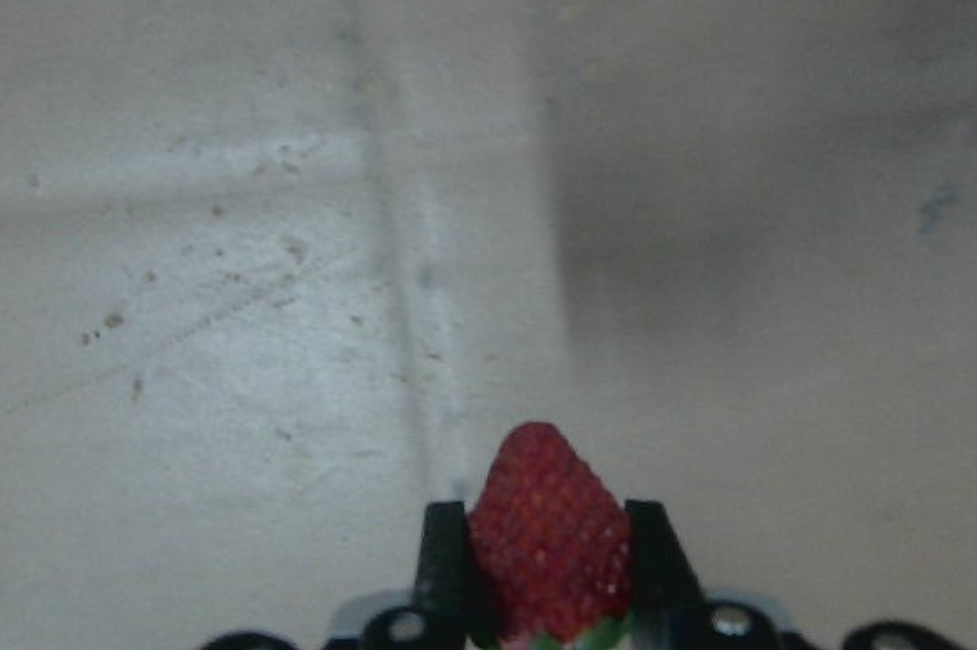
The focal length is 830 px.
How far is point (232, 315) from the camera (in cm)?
21.2
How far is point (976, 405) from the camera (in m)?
0.211
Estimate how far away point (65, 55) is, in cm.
20.0
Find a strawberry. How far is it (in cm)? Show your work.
Pixel: (548, 528)
Endpoints: (474, 544), (627, 544)
Apparent size = 627 - 474 = 153 px
Actual size ≈ 2.6 cm
Distance = focal length * actual size / apparent size = 830 * 2.6 / 153 = 14.1 cm
